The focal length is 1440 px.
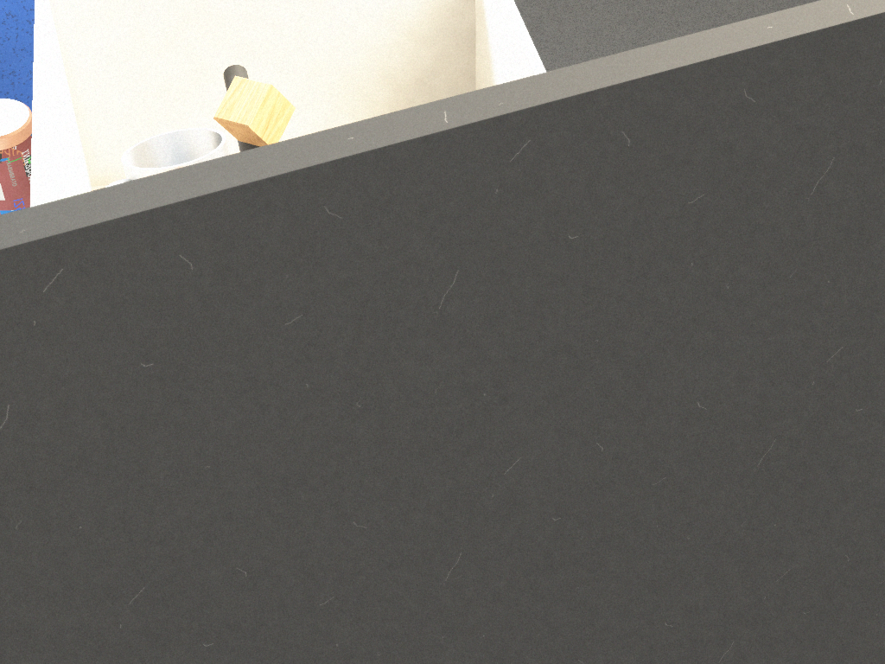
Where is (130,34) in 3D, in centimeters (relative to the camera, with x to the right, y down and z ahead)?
(-28.1, -26.8, 129.9)

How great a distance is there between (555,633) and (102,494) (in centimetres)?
32.0

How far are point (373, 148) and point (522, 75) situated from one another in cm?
65.8

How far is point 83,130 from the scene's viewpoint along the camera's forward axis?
1.356 m

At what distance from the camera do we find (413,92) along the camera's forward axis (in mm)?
1399

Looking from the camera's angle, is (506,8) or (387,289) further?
(506,8)

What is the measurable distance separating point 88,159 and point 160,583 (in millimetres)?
801

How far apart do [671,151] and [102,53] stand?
81.8 centimetres

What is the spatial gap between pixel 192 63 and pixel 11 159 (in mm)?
191

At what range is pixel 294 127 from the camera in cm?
140.0

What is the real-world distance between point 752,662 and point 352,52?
2.269 ft

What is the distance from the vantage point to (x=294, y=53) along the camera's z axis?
52.92 inches

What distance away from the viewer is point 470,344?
64.3 centimetres

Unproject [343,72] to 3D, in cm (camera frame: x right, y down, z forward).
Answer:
(-9.4, -24.7, 136.8)

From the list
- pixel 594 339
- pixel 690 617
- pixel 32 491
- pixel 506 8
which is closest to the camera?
pixel 32 491

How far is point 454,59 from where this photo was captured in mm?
1383

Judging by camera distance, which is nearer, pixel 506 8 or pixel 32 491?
pixel 32 491

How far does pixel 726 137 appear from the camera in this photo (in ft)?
2.054

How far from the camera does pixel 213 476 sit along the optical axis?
24.73 inches

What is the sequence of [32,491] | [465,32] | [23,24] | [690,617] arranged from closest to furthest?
[32,491] → [690,617] → [465,32] → [23,24]

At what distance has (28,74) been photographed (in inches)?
65.22

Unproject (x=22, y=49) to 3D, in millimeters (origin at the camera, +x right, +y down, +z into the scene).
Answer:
(-476, -320, 1634)

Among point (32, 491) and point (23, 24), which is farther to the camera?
point (23, 24)
